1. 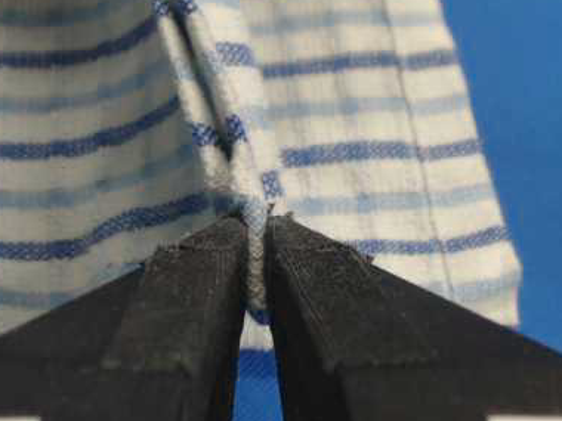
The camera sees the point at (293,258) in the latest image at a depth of 13 cm.
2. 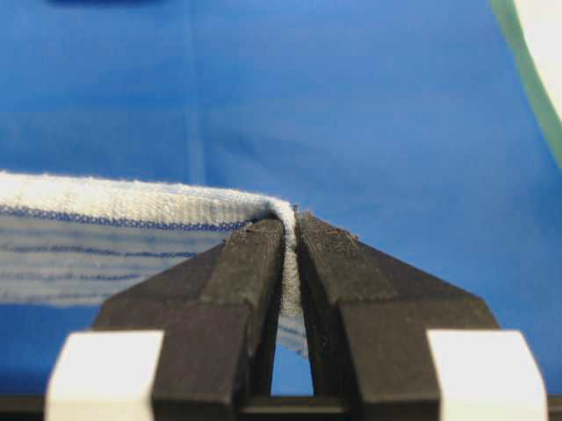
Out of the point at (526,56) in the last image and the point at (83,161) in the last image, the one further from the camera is the point at (526,56) in the last image.
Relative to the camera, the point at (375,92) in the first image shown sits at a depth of 25 cm.
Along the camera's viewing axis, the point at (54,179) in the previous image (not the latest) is 23 cm out.
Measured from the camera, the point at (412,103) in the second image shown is 41 cm away.
